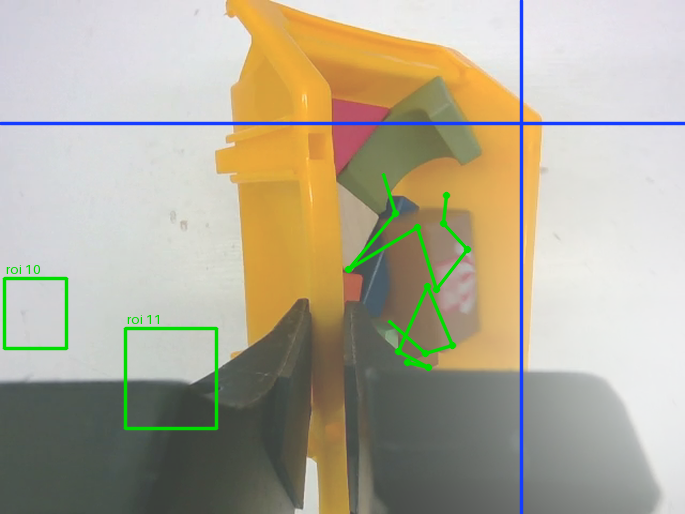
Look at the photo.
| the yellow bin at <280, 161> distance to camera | 139 millimetres. |
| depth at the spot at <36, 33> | 338 millimetres. |
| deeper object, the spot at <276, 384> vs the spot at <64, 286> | The spot at <64, 286>. |
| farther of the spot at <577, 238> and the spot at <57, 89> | The spot at <57, 89>. |
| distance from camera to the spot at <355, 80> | 203 millimetres. |
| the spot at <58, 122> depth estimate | 330 millimetres. |
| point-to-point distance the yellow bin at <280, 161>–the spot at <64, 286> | 272 millimetres. |
